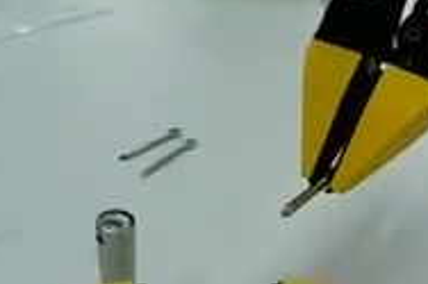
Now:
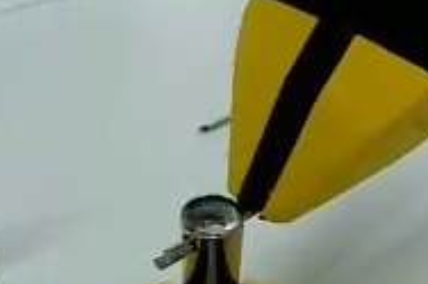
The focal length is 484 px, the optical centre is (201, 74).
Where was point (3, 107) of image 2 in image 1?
out of view
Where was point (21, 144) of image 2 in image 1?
out of view
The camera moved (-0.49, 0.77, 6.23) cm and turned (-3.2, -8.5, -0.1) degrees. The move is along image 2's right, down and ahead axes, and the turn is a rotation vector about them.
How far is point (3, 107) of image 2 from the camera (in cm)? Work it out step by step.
Same point in image 1: out of view, so can't triangulate
Depth ≈ 26.0 cm
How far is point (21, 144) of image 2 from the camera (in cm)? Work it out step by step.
Same point in image 1: out of view, so can't triangulate
Depth ≈ 23.0 cm
